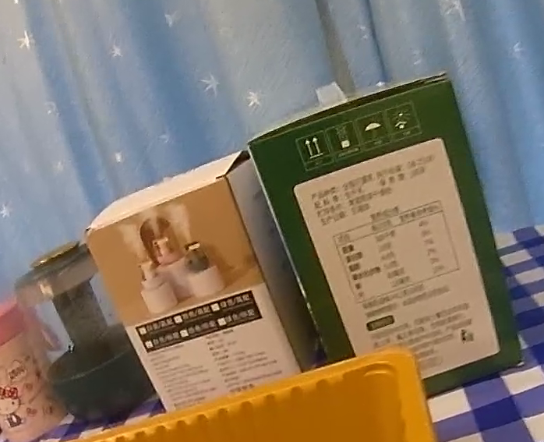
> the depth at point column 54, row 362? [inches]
23.0
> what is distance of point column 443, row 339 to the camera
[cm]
36.2
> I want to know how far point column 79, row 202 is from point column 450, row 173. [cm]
62.5
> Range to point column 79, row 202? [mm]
831
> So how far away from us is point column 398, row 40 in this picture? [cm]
62.6
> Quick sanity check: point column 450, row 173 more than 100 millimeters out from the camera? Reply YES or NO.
YES.
